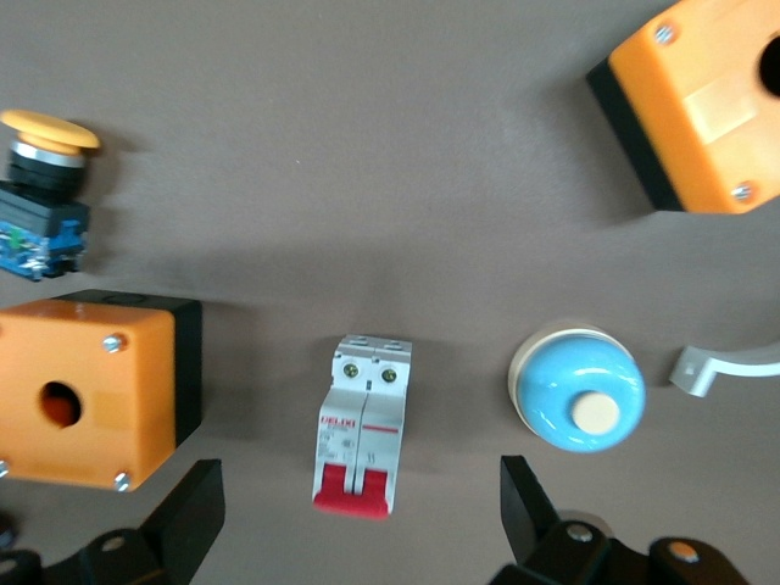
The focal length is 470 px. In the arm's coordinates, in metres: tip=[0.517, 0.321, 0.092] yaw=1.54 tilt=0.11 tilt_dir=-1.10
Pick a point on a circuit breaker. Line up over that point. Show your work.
Circuit breaker: pixel (362, 424)
Spot straight below the gripper: (374, 423)
Offset right in the image ≈ -0.005 m
Offset up in the image ≈ -0.001 m
Image right, in the arm's axes = (cos(yaw), sin(yaw)) = (cos(1.54), sin(1.54)) = (0.031, 1.000)
Image up, in the arm's axes = (-sin(yaw), cos(yaw)) = (-1.000, 0.031)
Move = offset right × image right + offset up × image up = -0.005 × (0.031, 1.000) + (-0.001) × (-1.000, 0.031) = (0.001, -0.005) m
Goal = tip + move = (0.517, 0.321) + (0.001, -0.005) = (0.518, 0.316) m
Distance to move = √(0.001² + (-0.005)²) = 0.005 m
Lined up to begin with (within 0.02 m)? 0.005 < 0.02, so yes
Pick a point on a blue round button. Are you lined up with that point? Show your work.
Blue round button: pixel (575, 393)
Spot straight below the gripper: (374, 423)
Offset right in the image ≈ 0.089 m
Offset up in the image ≈ 0.005 m
Image right, in the arm's axes = (cos(yaw), sin(yaw)) = (cos(1.54), sin(1.54)) = (0.031, 1.000)
Image up, in the arm's axes = (-sin(yaw), cos(yaw)) = (-1.000, 0.031)
Move = offset right × image right + offset up × image up = 0.089 × (0.031, 1.000) + 0.005 × (-1.000, 0.031) = (-0.002, 0.089) m
Goal = tip + move = (0.517, 0.321) + (-0.002, 0.089) = (0.515, 0.410) m
Distance to move = √((-0.002)² + 0.089²) = 0.089 m
Lined up (within 0.02 m)? 0.089 ≥ 0.02, so no
